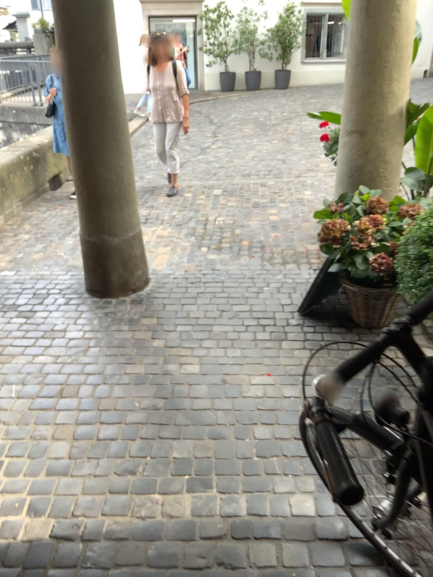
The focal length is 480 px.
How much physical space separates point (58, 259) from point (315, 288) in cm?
225

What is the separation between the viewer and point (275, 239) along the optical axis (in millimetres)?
4227

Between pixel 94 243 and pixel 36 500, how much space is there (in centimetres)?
177

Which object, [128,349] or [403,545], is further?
[128,349]

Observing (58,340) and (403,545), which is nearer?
(403,545)

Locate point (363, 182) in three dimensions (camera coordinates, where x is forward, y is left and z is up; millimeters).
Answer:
(2904, -886, 599)

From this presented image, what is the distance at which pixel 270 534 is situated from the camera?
161 centimetres

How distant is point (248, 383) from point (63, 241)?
9.08ft

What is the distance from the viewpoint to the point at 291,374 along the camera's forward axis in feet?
8.01

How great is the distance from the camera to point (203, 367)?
251 cm

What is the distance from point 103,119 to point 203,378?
64.4 inches

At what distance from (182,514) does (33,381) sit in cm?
115

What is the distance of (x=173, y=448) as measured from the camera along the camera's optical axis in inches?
78.3

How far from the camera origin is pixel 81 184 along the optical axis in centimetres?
302

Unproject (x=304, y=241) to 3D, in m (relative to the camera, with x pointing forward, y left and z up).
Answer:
(4.17, -0.77, 0.35)

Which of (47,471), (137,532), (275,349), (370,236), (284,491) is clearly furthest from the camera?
(275,349)

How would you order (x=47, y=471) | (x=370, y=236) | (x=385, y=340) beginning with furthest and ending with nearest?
1. (x=370, y=236)
2. (x=47, y=471)
3. (x=385, y=340)

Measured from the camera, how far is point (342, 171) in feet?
9.53

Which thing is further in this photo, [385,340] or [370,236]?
[370,236]

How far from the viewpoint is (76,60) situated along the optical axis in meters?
2.72

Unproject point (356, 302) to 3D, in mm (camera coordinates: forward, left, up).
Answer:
(2768, -806, -114)

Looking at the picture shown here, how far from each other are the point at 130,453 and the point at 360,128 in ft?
7.06

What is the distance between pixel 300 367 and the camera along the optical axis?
2.45m
